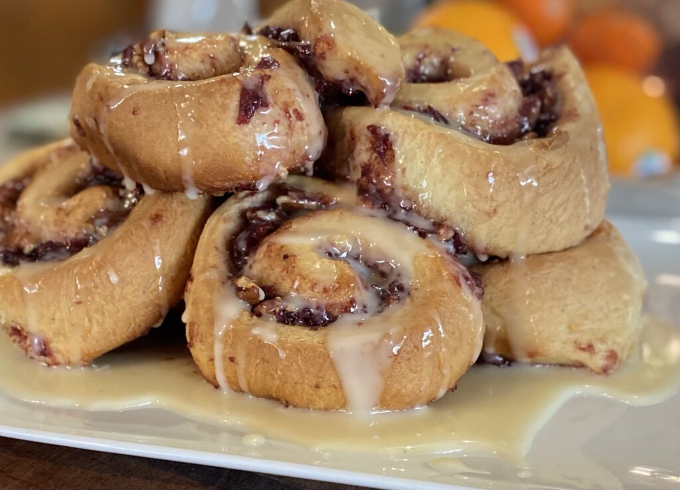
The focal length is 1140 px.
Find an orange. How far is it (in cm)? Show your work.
Position in the image: (616, 40)
Opposite edges: (572, 32), (660, 49)
Size in pixels = √((660 − 572)² + (49 − 32)²) = 90 px
Physical size ≈ 6.0 cm
Depth = focal length × physical size ÷ size in pixels = 1140 × 6.0 ÷ 90 = 76.0 cm
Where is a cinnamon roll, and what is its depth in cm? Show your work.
Position in the image: (329, 301)
Opposite edges: (192, 269), (479, 338)
Size in pixels = √((479 − 192)² + (338 − 269)²) = 295 px
Physical size ≈ 9.9 cm
Depth = focal length × physical size ÷ size in pixels = 1140 × 9.9 ÷ 295 = 38.3 cm
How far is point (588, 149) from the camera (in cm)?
41.7
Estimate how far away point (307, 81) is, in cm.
39.7
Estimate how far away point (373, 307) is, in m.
0.38
